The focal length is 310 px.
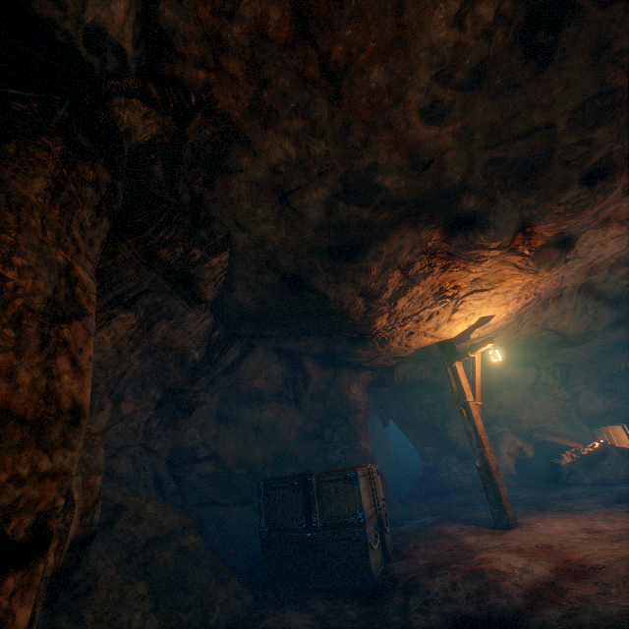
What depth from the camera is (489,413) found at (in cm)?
1545

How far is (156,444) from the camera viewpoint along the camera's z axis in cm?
675

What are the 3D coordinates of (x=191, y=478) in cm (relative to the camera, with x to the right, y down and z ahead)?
(-304, 404, 776)

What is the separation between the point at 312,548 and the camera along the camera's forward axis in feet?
18.1

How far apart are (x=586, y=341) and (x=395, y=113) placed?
11155 mm

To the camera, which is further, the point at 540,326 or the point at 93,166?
the point at 540,326

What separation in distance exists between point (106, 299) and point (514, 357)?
15823 mm

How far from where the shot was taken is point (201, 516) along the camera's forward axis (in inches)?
286

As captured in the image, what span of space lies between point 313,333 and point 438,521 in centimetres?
643

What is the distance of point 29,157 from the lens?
1.74 m

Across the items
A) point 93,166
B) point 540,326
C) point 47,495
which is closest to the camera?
point 47,495

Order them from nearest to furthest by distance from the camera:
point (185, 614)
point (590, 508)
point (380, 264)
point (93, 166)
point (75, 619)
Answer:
1. point (93, 166)
2. point (75, 619)
3. point (185, 614)
4. point (380, 264)
5. point (590, 508)

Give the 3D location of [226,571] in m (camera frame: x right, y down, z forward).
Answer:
(-1.37, 4.01, 4.91)

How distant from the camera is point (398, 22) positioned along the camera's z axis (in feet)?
9.18

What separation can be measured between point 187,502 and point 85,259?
746 centimetres

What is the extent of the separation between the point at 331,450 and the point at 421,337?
529cm

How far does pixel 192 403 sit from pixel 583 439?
736 inches

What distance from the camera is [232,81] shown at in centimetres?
299

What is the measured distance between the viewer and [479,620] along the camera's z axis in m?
3.65

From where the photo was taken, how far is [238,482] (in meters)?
8.50

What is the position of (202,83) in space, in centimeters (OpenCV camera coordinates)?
(-105, -218, 296)

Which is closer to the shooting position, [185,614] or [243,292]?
[185,614]

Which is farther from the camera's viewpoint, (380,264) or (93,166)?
(380,264)
